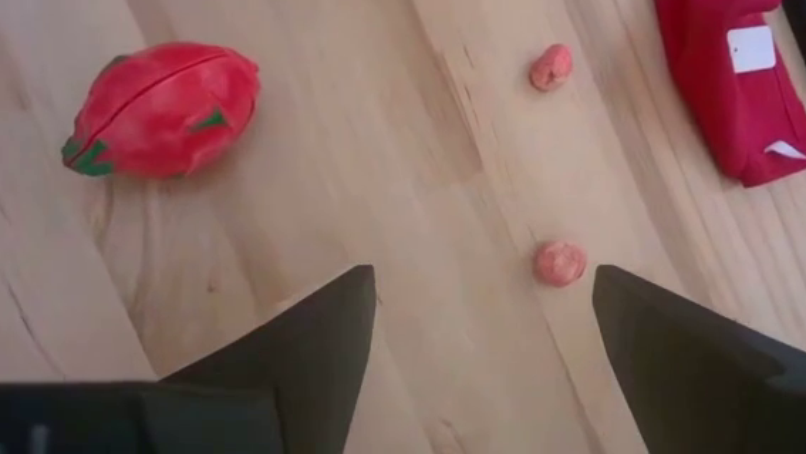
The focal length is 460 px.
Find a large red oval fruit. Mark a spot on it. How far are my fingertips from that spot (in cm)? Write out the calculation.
Where the fingertips would meet: pixel (492, 280), depth ~ 10.9 cm
Large red oval fruit: pixel (165, 113), depth ~ 16.3 cm
Ahead = object depth - fingertip depth = 16.3 - 10.9 = 5.4 cm
Right of the fingertips ~ -11.1 cm
Down from the fingertips ~ -5.0 cm
Straight-line distance = sqrt(ahead**2 + right**2 + down**2) = sqrt(5.4**2 + (-11.1)**2 + (-5.0)**2) = 13.3 cm
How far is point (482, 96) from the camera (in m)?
0.278
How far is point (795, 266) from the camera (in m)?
0.391
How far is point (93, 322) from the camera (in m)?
0.182
